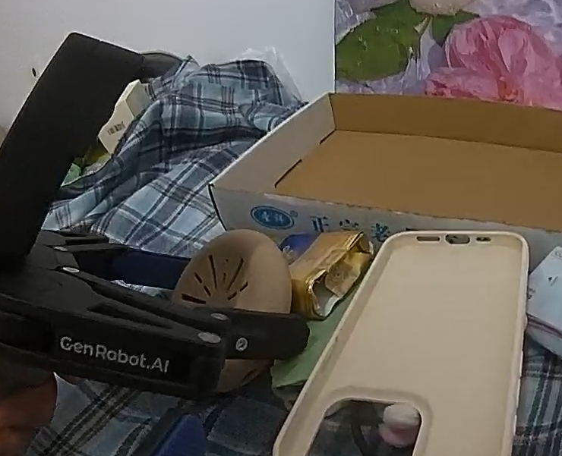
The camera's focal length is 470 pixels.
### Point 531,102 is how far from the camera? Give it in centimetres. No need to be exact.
35

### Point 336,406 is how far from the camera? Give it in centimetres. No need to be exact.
15

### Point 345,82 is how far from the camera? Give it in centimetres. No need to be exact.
48

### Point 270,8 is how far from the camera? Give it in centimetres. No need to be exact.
55

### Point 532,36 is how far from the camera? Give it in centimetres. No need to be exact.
33

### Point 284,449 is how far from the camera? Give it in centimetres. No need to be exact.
14

